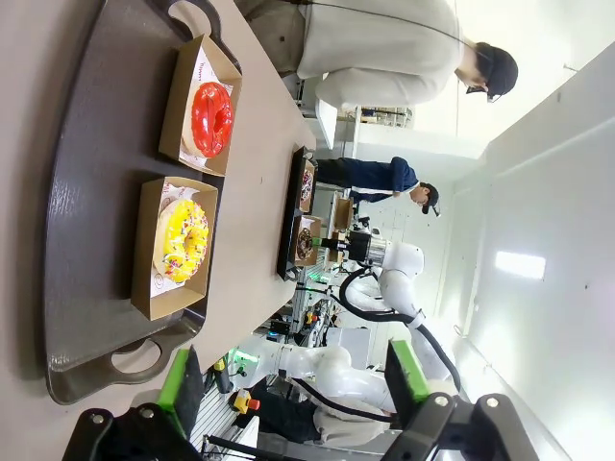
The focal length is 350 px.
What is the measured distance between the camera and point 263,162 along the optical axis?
2.466 feet

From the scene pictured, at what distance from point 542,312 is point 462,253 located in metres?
2.338

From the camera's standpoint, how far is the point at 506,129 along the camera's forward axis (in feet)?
12.034

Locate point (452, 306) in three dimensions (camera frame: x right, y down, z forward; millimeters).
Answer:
(2252, 1035, 4814)

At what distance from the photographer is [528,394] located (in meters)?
2.295

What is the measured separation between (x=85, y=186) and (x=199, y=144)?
0.156 m

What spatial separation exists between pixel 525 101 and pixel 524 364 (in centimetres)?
281.6

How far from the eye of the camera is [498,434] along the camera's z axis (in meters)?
0.075

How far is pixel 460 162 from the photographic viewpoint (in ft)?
15.027

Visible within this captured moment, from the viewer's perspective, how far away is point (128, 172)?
0.309 meters

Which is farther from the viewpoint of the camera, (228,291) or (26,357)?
(228,291)

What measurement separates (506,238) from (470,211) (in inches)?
51.21

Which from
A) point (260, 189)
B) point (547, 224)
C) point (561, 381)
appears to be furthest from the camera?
point (547, 224)

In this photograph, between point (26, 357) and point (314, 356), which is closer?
point (26, 357)

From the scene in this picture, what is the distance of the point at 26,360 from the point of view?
0.642ft

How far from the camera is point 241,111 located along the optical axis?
58.0 centimetres

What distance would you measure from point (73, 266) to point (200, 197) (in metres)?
0.199

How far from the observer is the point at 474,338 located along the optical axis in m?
3.751

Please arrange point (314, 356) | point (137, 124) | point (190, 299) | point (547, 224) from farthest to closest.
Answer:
point (547, 224), point (314, 356), point (190, 299), point (137, 124)

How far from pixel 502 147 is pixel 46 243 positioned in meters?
4.606

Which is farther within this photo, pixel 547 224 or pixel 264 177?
pixel 547 224

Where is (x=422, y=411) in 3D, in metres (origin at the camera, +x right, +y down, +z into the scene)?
(0.034, 0.049, 0.086)

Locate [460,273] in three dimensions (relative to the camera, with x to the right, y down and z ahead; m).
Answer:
(2.343, 0.524, 4.749)
